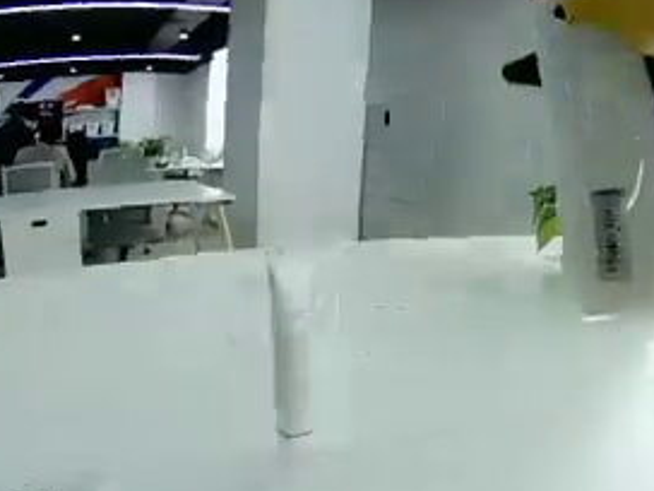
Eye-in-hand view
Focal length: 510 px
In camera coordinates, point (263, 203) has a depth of 10 feet.
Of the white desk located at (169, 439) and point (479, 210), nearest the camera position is the white desk located at (169, 439).
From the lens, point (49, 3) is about 13 feet away.
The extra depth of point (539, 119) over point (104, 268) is 6 feet.
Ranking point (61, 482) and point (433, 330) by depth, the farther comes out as point (433, 330).
